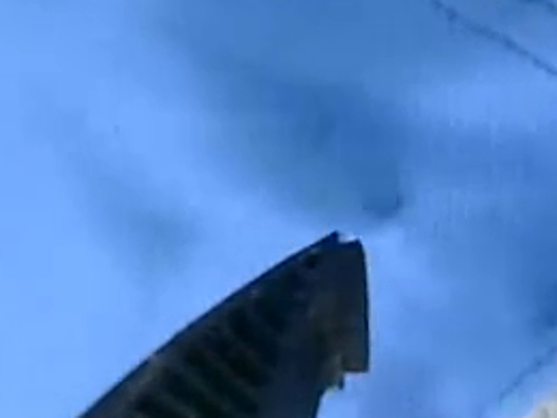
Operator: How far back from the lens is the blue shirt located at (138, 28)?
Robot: 12.5cm
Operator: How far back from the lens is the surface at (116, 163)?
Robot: 13.6cm
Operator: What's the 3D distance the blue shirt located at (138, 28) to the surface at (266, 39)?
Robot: 1.7cm
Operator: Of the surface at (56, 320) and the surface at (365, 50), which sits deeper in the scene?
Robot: The surface at (56, 320)
